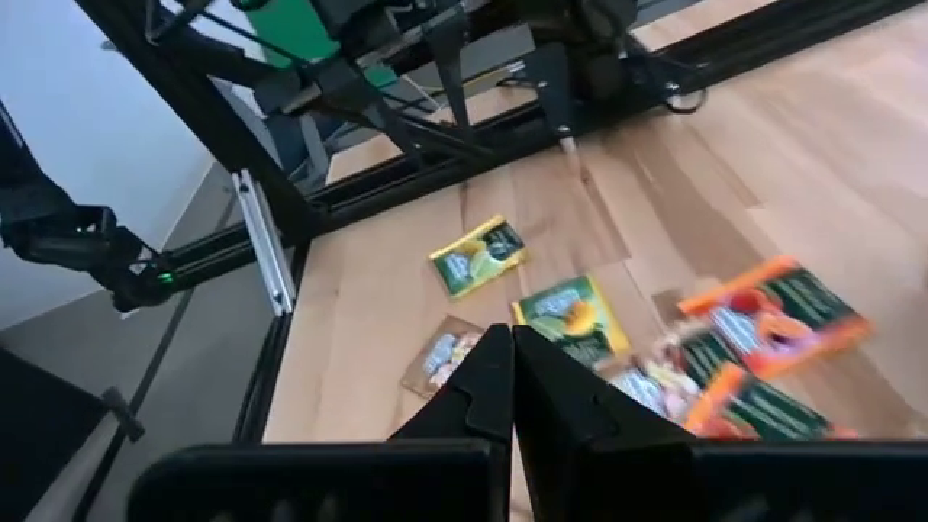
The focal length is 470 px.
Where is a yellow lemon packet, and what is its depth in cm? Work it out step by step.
Location: (471, 261)
Opposite edges: (442, 278), (517, 234)
Apparent size = √((517 - 442)² + (278 - 234)²) = 87 px
Physical size ≈ 7.6 cm
Distance = focal length × physical size / apparent size = 470 × 7.6 / 87 = 41.1 cm
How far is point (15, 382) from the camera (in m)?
1.547
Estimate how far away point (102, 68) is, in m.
2.244
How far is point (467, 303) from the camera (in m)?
0.382
